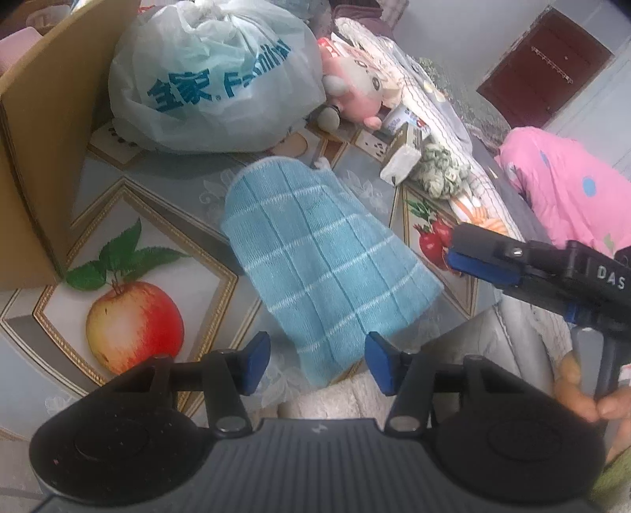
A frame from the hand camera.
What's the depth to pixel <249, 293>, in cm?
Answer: 17.9
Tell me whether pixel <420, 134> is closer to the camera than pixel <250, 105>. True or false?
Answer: false
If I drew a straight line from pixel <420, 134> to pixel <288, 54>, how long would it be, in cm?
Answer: 19.0
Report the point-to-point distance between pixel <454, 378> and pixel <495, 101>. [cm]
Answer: 312.7
